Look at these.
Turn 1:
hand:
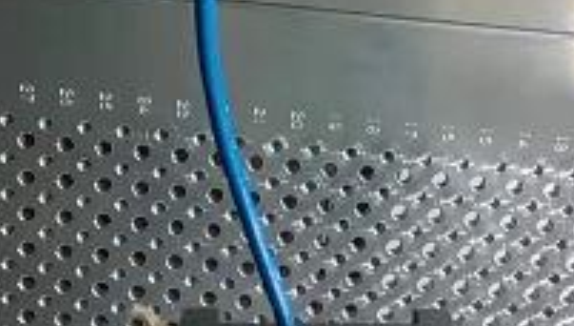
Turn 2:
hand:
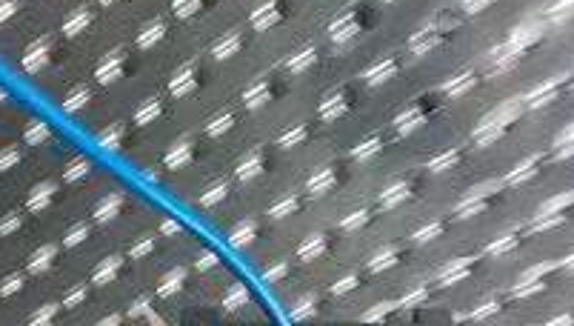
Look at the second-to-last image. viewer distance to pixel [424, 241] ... 465 mm.
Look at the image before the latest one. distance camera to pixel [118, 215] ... 464 mm.
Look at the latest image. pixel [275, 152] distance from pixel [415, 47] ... 46 mm.
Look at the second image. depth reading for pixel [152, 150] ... 236 mm.
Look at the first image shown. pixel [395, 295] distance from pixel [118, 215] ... 158 mm.
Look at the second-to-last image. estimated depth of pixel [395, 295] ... 473 mm.
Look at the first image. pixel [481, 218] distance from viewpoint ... 461 mm.
